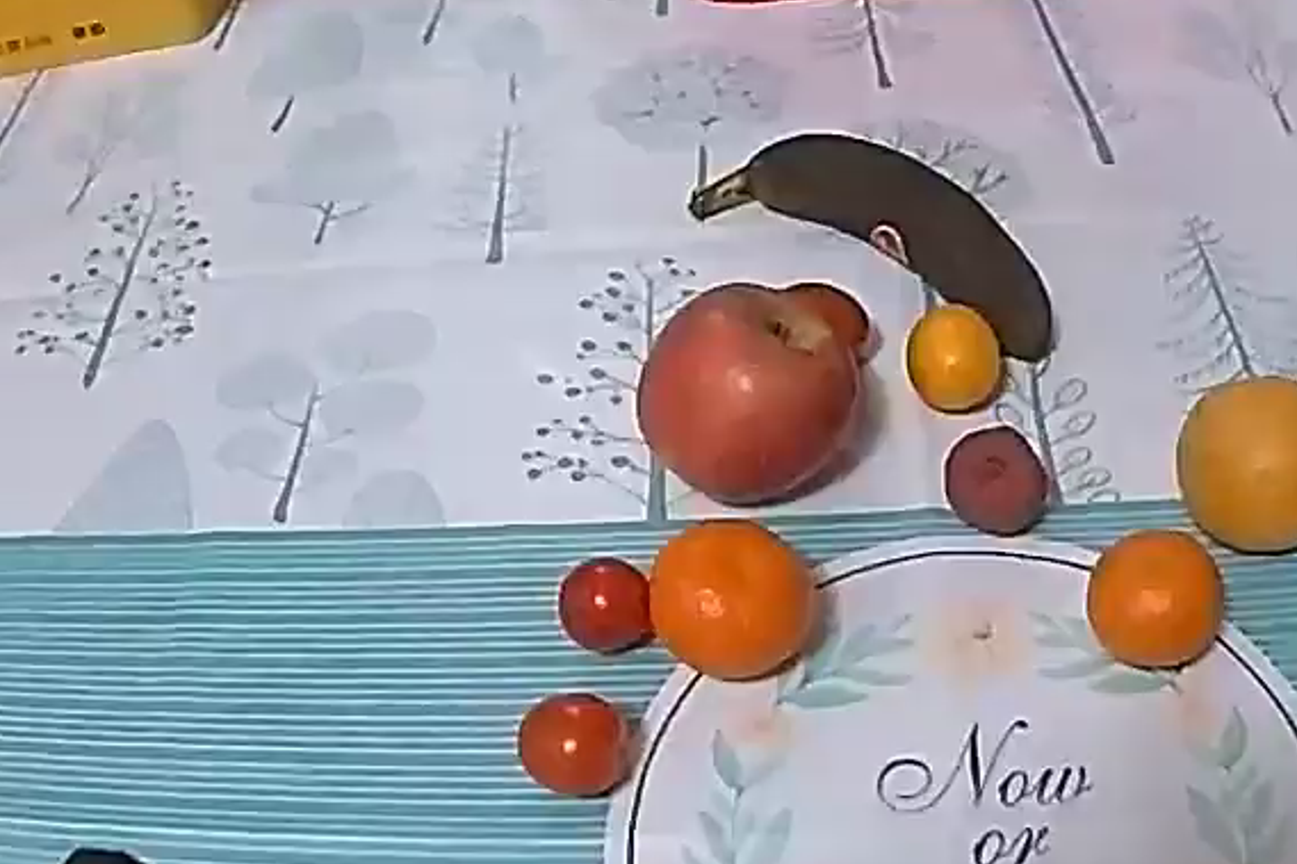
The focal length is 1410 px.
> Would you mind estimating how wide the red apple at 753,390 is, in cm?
6.7cm
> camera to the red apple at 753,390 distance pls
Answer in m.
0.407m
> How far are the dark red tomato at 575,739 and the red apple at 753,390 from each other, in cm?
11.3cm
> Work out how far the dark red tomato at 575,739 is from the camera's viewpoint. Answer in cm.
36.5cm
